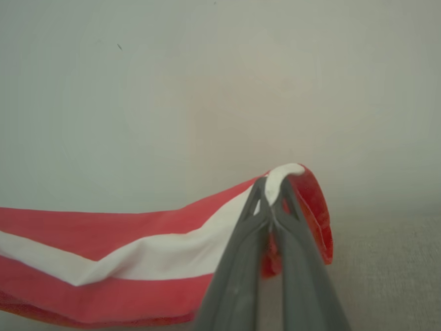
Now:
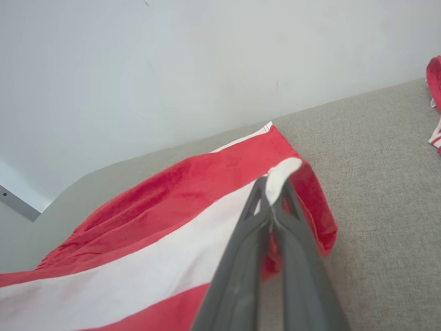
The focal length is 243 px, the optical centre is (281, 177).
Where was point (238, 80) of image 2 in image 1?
[254, 154]
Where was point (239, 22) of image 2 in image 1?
[263, 81]
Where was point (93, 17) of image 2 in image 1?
[75, 56]
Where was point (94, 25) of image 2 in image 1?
[75, 66]
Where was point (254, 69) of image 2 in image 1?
[277, 144]
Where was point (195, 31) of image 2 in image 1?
[201, 87]
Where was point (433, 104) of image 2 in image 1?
out of view
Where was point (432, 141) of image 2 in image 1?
out of view
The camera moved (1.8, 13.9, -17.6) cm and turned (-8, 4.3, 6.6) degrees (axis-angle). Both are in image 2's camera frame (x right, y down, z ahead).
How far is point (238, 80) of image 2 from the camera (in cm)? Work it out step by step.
Match in image 1: (254, 154)
Lens distortion: small
With the camera's turn undone = (254, 154) rotated by (8, -4.3, -6.6) degrees = (230, 123)
Disparity in y = 123 - 80 = 43 px
Pixels from centre = 123 - 177 = -54 px
Depth = (focal length * move down - pixels from centre * move ahead) / disparity = (243 * 13.9 - (-54) * (-17.6)) / 43 = (3377.7 - 950.4) / 43 = 2427.3 / 43 = 56.4 cm
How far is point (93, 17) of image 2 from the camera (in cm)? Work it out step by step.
Match in image 1: (75, 56)
Lens distortion: too large to triangulate
Depth ~ 50.0 cm
